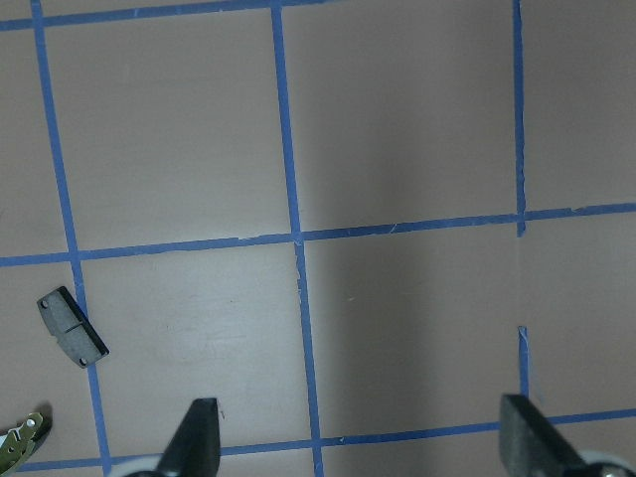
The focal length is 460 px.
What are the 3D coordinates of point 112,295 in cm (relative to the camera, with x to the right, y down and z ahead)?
(-22.6, 6.0, 50.1)

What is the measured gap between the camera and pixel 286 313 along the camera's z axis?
507mm

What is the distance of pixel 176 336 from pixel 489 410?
0.364 meters

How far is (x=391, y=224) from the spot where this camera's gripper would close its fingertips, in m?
0.350

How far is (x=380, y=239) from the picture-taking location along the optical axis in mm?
498

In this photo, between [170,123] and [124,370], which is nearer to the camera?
[170,123]

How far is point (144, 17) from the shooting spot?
463mm

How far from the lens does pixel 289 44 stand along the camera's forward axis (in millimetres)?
470

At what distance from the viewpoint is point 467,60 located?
0.475m

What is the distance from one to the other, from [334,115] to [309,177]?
2.71 inches

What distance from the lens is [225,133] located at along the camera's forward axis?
48.0 centimetres

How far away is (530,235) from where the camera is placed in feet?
1.645

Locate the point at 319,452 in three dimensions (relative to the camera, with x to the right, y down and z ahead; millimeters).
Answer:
(-1, 244, 530)

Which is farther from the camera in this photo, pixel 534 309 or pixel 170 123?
pixel 534 309

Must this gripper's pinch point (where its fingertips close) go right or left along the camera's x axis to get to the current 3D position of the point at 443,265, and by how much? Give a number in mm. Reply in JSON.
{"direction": "right", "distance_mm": 122}

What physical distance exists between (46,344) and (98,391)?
7.7 cm

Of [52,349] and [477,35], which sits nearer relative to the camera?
[477,35]

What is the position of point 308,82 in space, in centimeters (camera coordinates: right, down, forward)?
(-1.2, -16.2, 47.5)

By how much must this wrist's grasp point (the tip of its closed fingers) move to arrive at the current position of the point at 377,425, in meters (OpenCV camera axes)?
(0.052, 0.155, 0.367)

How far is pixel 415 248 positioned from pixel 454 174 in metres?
0.089

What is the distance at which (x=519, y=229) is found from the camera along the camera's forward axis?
500 millimetres

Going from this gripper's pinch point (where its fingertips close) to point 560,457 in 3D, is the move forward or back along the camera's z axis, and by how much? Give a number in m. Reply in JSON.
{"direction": "back", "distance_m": 0.050}

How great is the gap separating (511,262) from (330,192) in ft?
0.699

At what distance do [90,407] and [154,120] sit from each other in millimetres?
327

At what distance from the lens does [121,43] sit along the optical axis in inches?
18.33
